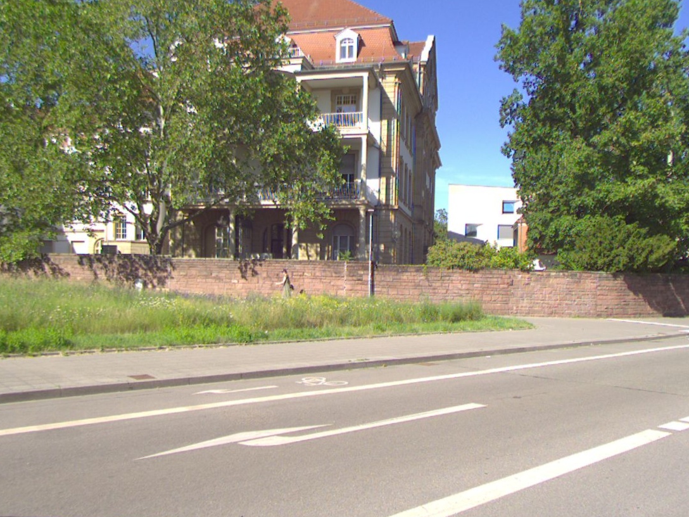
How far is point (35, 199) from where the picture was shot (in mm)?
33017

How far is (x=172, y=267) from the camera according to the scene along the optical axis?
31799 millimetres

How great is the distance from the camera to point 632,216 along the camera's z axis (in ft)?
113

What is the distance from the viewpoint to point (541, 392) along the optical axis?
31.2 feet

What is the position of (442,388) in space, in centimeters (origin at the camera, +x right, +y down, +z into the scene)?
(151, 193, 972)

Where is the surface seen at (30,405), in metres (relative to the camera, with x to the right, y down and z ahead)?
(-3.94, 1.78, 7.61)

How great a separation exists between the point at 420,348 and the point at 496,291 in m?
17.0

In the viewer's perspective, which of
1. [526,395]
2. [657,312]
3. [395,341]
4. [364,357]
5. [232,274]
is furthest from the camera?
[657,312]

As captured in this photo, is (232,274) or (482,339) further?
(232,274)

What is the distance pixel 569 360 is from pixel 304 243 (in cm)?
3073

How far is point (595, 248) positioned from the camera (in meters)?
33.4

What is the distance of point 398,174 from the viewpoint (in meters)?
42.9

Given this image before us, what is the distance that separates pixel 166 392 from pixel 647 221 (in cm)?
3020

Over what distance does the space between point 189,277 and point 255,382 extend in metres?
22.8

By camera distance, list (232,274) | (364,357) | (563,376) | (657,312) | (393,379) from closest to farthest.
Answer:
(393,379) < (563,376) < (364,357) < (232,274) < (657,312)

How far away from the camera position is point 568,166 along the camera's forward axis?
40.4 metres

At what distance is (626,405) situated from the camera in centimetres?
846

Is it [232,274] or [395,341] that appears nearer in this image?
[395,341]

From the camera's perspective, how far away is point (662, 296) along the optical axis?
115 feet

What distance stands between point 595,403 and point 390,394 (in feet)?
9.03

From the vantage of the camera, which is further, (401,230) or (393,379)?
(401,230)

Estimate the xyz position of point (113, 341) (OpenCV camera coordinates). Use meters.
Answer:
(-4.54, 1.57, 12.01)

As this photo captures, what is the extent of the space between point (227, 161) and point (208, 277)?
7.63 m
